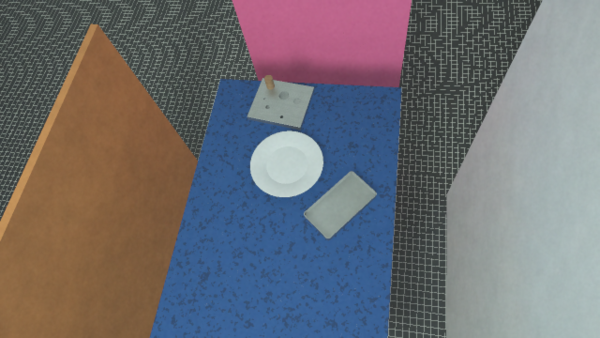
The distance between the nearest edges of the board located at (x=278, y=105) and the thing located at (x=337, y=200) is 178 millimetres.
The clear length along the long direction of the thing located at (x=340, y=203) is 155 millimetres.
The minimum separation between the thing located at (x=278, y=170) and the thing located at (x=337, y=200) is 36 millimetres.
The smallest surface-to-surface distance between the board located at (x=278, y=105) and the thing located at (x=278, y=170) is 14 millimetres.
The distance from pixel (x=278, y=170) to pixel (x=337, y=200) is 166 millimetres.
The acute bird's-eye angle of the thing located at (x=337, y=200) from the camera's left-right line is 42 degrees.
